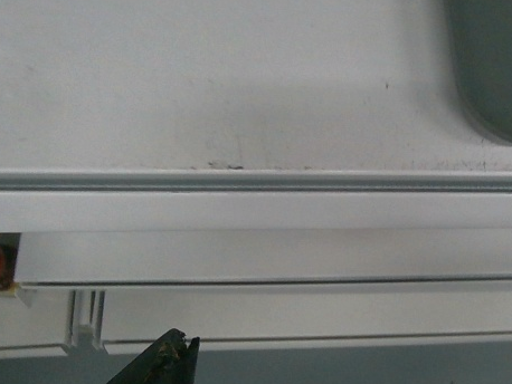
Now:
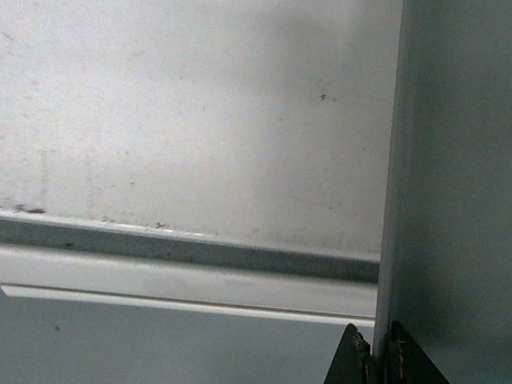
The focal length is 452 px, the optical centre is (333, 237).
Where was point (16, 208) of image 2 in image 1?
[227, 167]
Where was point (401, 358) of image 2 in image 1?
on the gripper
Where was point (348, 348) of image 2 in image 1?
on the gripper
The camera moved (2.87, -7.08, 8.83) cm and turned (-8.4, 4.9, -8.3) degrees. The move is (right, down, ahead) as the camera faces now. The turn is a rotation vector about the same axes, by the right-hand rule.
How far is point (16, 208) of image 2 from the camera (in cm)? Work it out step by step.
In image 1: (227, 167)
Lens distortion: small
With the camera's turn undone = (227, 167) rotated by (8.4, -4.9, 8.3) degrees = (198, 76)
Disparity in x = 198 − 16 = 182 px
Pixels from centre = 198 − 333 = -135 px
Depth = (focal length × move right − pixels from centre × move ahead) ÷ disparity = (452 × 2.87 − (-135) × 8.83) ÷ 182 = (1297.24 − (-1192.05)) ÷ 182 = 2489.29 ÷ 182 = 13.7 cm
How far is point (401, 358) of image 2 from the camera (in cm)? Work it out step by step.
In image 1: it moves with the camera, so can't triangulate
Estimated depth ≈ 8.2 cm
